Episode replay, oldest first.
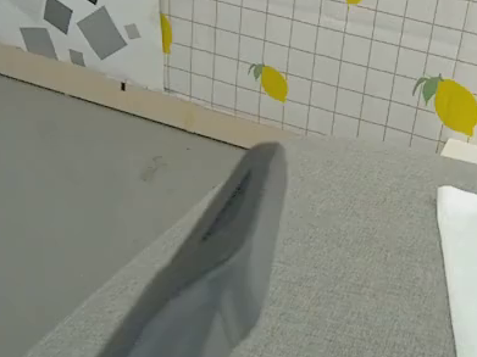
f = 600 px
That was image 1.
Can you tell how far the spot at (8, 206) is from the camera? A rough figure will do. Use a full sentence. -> The camera is separated from the spot at (8, 206) by 1089 mm.
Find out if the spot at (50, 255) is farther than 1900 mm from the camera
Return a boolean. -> false
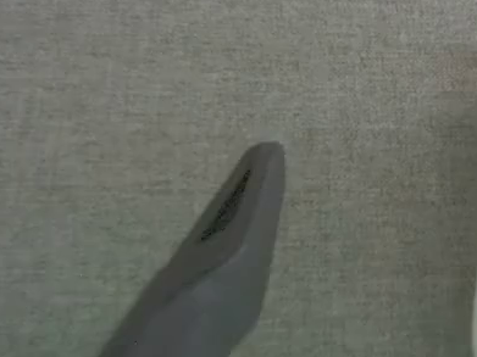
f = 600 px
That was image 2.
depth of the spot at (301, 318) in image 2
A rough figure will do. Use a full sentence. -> The spot at (301, 318) in image 2 appears at a camera distance of 128 mm.
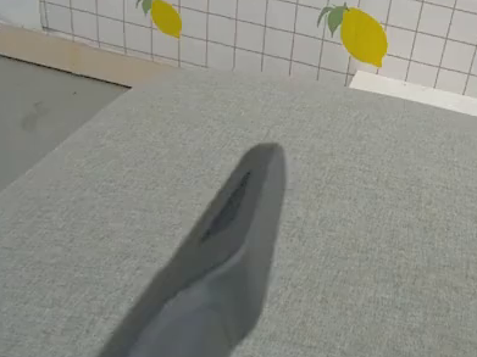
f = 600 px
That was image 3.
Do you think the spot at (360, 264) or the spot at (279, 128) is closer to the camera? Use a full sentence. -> Of the spot at (360, 264) and the spot at (279, 128), the lower depth value goes to the spot at (360, 264).
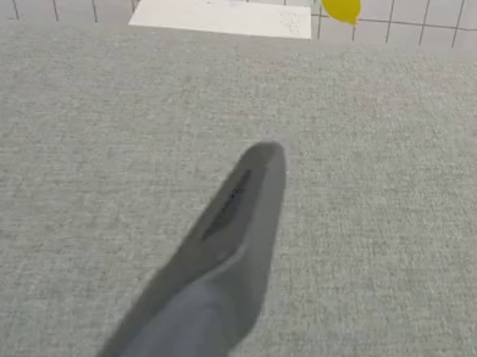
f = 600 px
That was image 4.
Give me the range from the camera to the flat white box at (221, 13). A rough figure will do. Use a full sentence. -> The range from the camera to the flat white box at (221, 13) is 787 mm.
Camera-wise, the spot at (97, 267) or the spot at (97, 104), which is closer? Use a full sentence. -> The nearer to the camera, of the spot at (97, 267) and the spot at (97, 104), is the spot at (97, 267).
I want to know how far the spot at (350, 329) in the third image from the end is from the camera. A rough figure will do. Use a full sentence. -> The distance from the camera to the spot at (350, 329) in the third image from the end is 127 mm.
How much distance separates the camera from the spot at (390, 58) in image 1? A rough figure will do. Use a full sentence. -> The range from the camera to the spot at (390, 58) in image 1 is 994 mm.
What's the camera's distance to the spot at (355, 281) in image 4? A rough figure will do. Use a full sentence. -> The distance from the camera to the spot at (355, 281) in image 4 comes out to 181 mm.
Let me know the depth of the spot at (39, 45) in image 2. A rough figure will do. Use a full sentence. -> The z-distance from the camera to the spot at (39, 45) in image 2 is 142 mm.
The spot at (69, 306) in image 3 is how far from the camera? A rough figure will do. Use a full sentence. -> The spot at (69, 306) in image 3 appears at a camera distance of 290 mm.
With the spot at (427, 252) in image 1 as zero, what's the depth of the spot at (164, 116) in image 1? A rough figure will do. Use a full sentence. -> Depth-wise, the spot at (164, 116) in image 1 exceeds the spot at (427, 252) in image 1 by 922 mm.
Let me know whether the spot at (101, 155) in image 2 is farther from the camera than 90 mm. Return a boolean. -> true
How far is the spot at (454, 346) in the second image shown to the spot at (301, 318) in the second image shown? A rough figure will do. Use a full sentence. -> The vector from the spot at (454, 346) in the second image shown to the spot at (301, 318) in the second image shown has a length of 33 mm.
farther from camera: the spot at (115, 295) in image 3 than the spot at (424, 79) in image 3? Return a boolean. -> false
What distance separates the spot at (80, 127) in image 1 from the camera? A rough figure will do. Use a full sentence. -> The range from the camera to the spot at (80, 127) in image 1 is 1327 mm.
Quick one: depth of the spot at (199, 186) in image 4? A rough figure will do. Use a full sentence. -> Relative to the camera, the spot at (199, 186) in image 4 sits at a depth of 217 mm.
